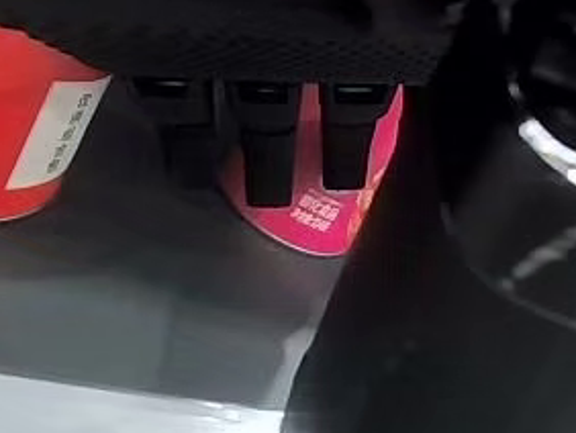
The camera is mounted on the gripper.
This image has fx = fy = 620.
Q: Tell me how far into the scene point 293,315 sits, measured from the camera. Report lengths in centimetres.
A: ~18.4 centimetres
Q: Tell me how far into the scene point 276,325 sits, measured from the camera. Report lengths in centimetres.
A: ~17.7 centimetres
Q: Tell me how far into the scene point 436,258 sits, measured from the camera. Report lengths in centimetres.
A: ~6.1 centimetres
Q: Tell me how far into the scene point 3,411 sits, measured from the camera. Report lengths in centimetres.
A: ~12.0 centimetres
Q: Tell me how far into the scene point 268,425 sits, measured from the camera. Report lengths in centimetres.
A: ~14.7 centimetres
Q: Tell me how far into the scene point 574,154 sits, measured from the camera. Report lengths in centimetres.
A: ~5.2 centimetres
